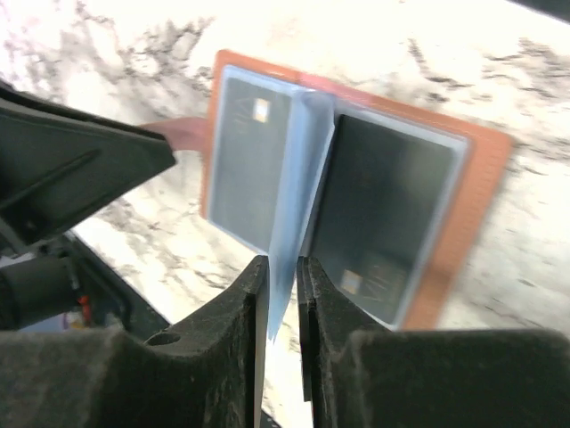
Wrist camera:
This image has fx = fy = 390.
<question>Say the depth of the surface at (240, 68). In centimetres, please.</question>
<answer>About 20.5 cm.</answer>
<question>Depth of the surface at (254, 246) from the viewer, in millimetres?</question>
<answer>About 222 mm.</answer>
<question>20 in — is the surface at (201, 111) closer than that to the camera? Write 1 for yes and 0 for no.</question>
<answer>1</answer>
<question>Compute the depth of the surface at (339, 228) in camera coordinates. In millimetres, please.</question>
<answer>About 187 mm.</answer>
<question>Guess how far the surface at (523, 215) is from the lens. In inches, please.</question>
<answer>About 5.5 in.</answer>
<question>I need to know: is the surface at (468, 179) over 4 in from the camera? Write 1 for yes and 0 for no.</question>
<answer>1</answer>
